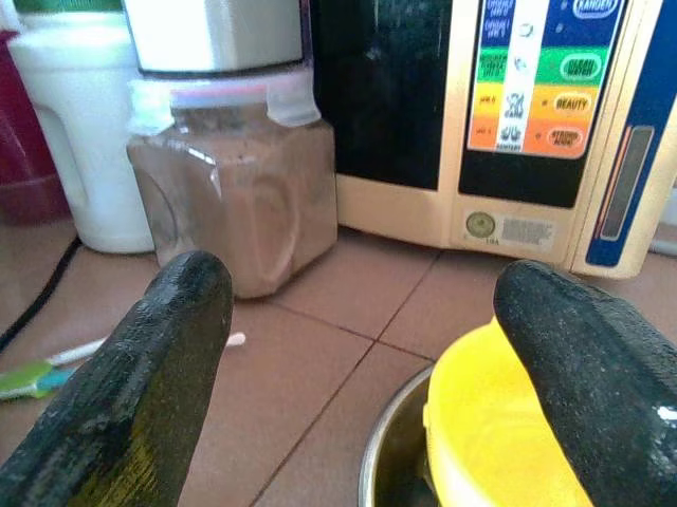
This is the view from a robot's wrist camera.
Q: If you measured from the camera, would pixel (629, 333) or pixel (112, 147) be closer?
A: pixel (629, 333)
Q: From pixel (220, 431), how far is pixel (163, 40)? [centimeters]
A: ~22.0 centimeters
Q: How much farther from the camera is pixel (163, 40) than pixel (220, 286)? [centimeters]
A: ~15.6 centimeters
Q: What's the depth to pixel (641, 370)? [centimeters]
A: ~6.0 centimeters
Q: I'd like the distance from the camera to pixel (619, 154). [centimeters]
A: ~23.6 centimeters
